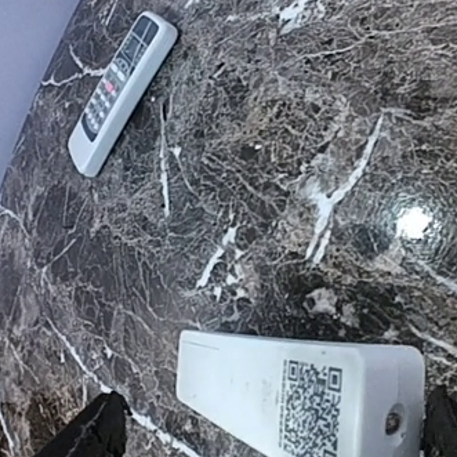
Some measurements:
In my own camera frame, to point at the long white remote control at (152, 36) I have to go up.
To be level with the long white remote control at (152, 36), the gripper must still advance 27.6 cm.
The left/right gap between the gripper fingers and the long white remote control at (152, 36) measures 8.9 cm left.
